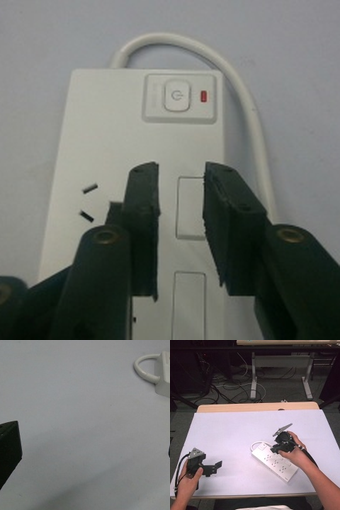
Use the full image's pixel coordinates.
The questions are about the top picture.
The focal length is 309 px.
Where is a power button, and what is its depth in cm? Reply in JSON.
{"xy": [177, 98], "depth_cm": 15.9}
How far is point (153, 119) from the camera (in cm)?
15.8
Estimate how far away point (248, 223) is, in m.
0.074
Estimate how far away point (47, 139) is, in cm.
18.6
